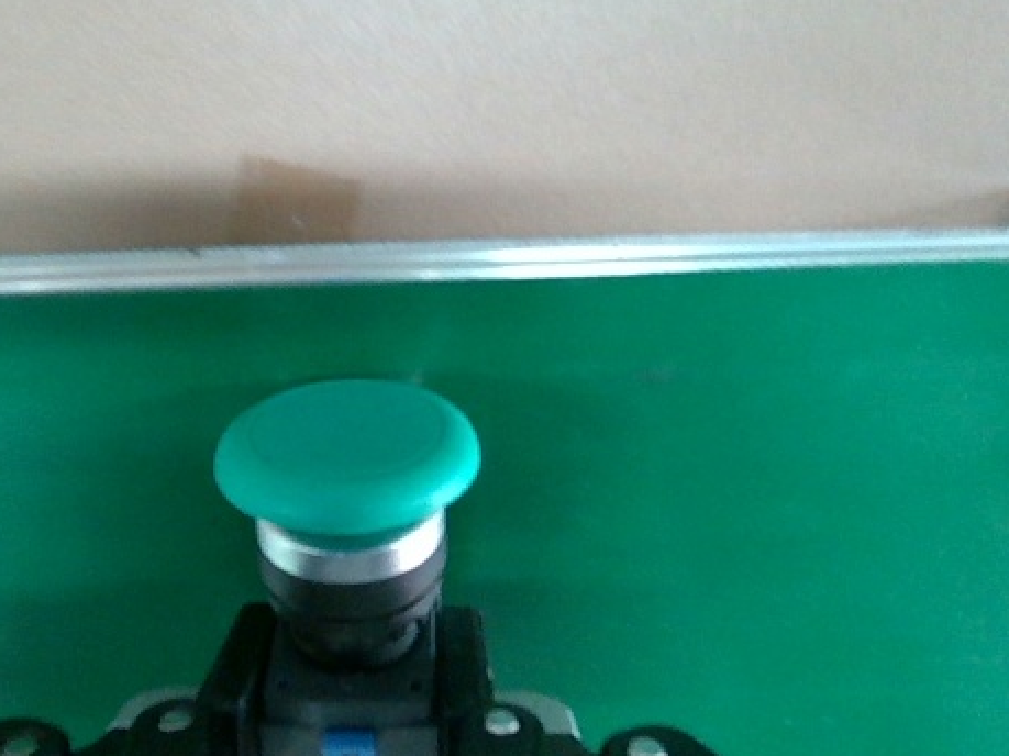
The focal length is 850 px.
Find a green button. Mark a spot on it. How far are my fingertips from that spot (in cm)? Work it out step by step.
Where the fingertips would meet: pixel (364, 660), depth ≈ 16.4 cm
Green button: pixel (339, 458), depth ≈ 12.5 cm
Ahead = object depth − fingertip depth = 12.5 − 16.4 = -3.9 cm
Right of the fingertips ≈ -0.1 cm
Down from the fingertips ≈ -4.4 cm
Straight-line distance = √(ahead² + right² + down²) = √((-3.9)² + (-0.1)² + (-4.4)²) = 5.9 cm
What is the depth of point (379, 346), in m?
0.15
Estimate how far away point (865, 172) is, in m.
0.21
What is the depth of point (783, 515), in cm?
16.3
